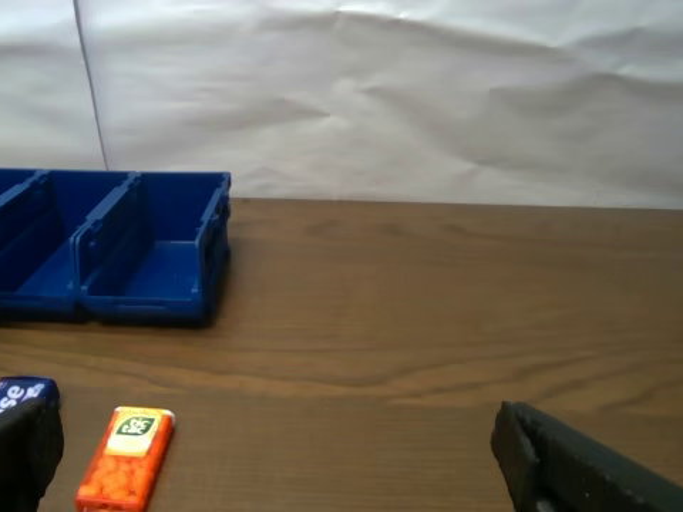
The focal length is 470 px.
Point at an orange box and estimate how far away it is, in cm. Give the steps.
Location: (118, 482)
Endpoints: (97, 452), (156, 473)
Size in pixels = sqrt((156 - 97)^2 + (473 - 452)^2) = 63 px
Real size: about 3.6 cm
Distance = focal length * real size / size in pixels = 470 * 3.6 / 63 = 26.9 cm
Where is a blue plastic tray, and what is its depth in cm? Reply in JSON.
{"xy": [147, 239], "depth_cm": 47.7}
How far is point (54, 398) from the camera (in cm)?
31.2
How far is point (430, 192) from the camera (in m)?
0.585
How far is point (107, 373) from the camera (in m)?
0.342
